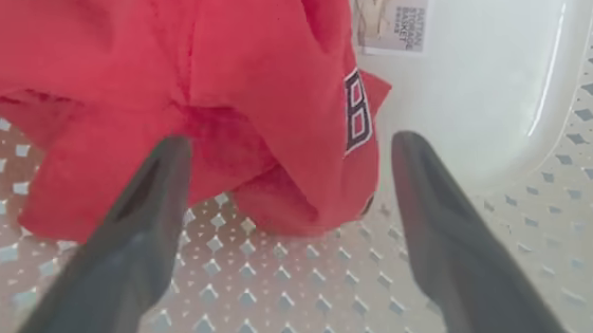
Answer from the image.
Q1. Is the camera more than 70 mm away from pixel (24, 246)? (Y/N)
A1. Y

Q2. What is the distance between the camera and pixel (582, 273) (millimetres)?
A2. 210 mm

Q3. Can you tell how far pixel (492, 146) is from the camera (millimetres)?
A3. 269 mm

